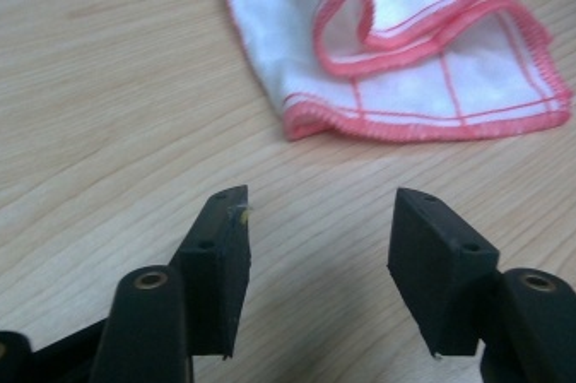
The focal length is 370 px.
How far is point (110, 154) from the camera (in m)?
0.145
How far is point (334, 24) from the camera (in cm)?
14.0
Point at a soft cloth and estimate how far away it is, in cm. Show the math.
Pixel: (392, 70)
Endpoints: (255, 70), (554, 70)
Span in the image = 554 - 255 = 299 px
True span ≈ 12.9 cm
Depth = focal length × true span / span in the image = 370 × 12.9 / 299 = 16.0 cm
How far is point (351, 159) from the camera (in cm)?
14.6
